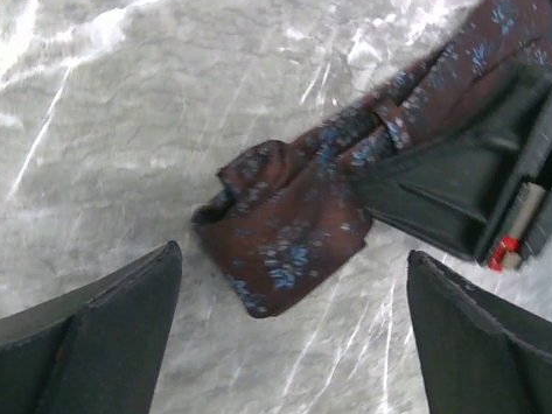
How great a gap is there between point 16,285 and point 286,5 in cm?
18.1

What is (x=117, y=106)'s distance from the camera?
0.20m

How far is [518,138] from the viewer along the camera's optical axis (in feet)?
0.66

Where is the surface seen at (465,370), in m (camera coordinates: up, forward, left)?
(-0.033, 0.091, -0.039)

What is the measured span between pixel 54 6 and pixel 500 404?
0.20 meters

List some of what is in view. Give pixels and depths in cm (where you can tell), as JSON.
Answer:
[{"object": "grey tabletop", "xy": [114, 84], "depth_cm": 20.2}, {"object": "brown tie", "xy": [290, 226]}]

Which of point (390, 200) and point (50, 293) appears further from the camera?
point (390, 200)

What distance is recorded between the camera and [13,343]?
0.07 meters

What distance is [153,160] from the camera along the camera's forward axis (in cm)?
21.4

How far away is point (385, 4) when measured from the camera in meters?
0.27

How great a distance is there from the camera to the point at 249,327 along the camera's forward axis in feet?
0.82

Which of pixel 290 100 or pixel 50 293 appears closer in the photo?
pixel 50 293

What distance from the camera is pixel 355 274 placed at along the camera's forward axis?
28.3cm

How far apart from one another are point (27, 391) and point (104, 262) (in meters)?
0.14

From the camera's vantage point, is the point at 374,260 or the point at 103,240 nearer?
the point at 103,240

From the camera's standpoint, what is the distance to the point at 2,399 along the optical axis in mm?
68

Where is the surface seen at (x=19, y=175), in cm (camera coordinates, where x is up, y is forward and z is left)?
(1.3, 19.0, 10.2)
